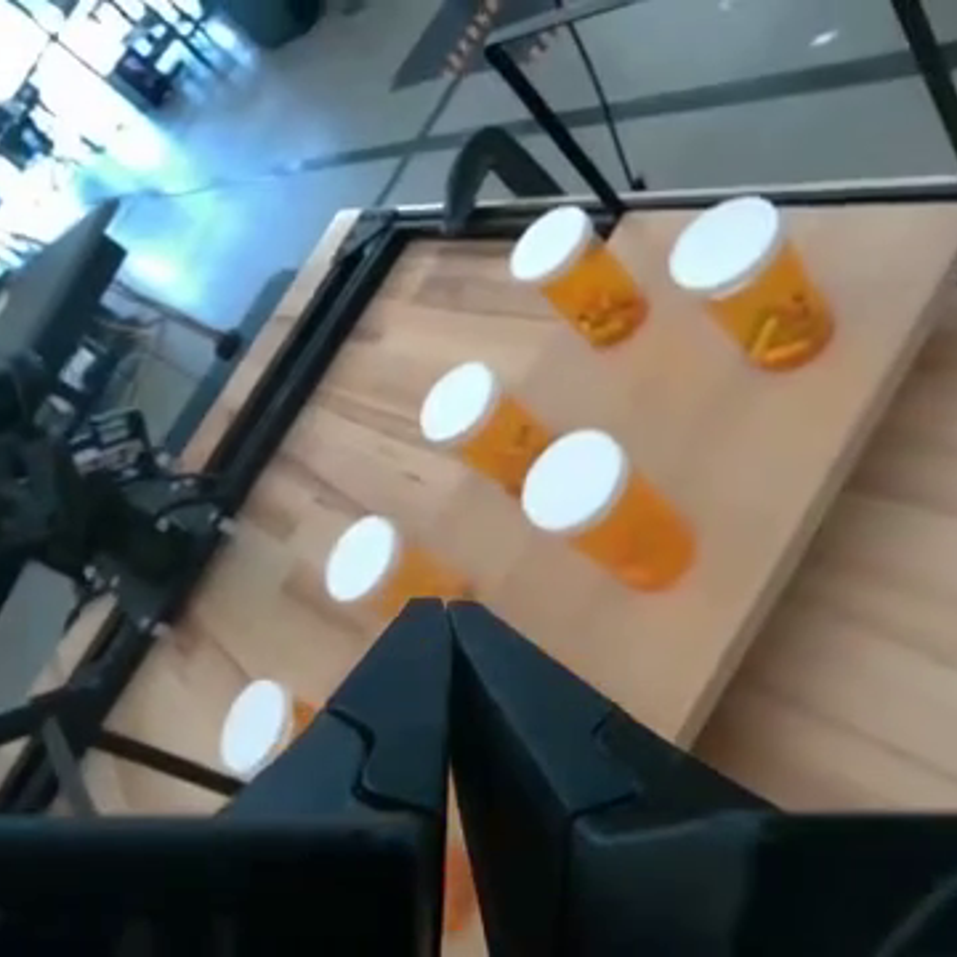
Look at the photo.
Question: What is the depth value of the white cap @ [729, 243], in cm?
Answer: ~34.7cm

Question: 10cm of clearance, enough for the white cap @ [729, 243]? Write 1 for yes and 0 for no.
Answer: 1

